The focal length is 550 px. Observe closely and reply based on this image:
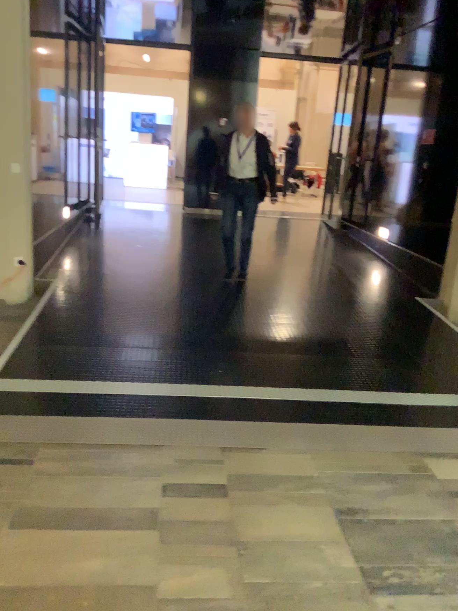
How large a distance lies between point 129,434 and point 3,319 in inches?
85.6

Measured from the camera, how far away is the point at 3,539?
2.11 m

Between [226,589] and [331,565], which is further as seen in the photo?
[331,565]

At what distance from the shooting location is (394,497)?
2.57 metres

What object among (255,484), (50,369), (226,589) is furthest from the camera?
(50,369)

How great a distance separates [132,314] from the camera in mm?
4604

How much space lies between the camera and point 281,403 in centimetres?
336

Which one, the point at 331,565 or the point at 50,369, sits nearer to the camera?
the point at 331,565

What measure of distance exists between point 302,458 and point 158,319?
81.0 inches

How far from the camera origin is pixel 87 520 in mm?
2250

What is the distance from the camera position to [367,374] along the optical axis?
12.5ft

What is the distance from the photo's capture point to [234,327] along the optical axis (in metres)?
4.54

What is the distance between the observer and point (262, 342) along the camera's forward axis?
426 centimetres

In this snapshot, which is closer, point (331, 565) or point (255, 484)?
point (331, 565)

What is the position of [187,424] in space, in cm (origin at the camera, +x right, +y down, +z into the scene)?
(-24, 67, 309)

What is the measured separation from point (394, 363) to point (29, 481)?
8.64 ft

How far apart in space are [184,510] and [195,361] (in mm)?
1555

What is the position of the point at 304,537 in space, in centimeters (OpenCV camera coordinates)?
(31, 95, 226)

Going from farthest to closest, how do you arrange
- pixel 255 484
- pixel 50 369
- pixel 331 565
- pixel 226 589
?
pixel 50 369 → pixel 255 484 → pixel 331 565 → pixel 226 589

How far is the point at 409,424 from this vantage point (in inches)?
128

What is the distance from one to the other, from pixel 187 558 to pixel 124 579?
0.82 feet

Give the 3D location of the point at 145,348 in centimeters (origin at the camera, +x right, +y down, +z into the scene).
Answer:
(-61, 31, 398)

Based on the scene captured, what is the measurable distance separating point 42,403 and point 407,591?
2.11 m
